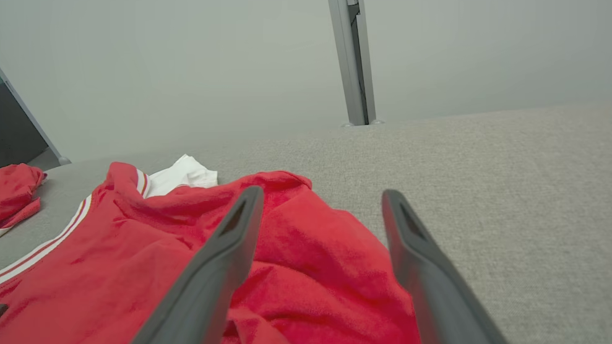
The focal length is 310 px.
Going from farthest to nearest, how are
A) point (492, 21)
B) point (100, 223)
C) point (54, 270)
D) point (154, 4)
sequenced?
point (154, 4) > point (492, 21) > point (100, 223) > point (54, 270)

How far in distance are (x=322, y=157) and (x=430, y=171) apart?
118 mm

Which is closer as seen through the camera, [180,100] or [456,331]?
[456,331]

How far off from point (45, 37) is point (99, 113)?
21.2 centimetres

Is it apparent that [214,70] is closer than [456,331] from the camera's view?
No

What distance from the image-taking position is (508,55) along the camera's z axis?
21.25 inches

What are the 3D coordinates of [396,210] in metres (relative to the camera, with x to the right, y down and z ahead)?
(0.028, 0.012, 0.092)

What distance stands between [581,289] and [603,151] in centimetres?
16.2

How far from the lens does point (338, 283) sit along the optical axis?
0.16 meters

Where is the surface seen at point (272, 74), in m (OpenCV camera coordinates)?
(-0.074, -0.217, 0.679)

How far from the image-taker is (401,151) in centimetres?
30.8

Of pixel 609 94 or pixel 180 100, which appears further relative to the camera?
pixel 180 100

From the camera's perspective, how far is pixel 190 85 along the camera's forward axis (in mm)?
746

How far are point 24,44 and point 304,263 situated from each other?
1035 millimetres

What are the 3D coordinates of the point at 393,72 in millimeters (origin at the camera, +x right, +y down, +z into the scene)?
(180, -206, 611)

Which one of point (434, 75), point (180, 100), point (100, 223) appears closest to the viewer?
point (100, 223)

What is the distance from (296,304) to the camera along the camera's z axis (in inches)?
6.37

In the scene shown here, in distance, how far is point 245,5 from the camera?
614 millimetres

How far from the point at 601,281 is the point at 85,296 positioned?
0.33 m

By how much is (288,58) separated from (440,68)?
1.026 ft

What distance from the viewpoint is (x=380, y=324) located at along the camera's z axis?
0.15m

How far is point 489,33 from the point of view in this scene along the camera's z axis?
52.9cm

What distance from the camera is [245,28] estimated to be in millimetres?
639
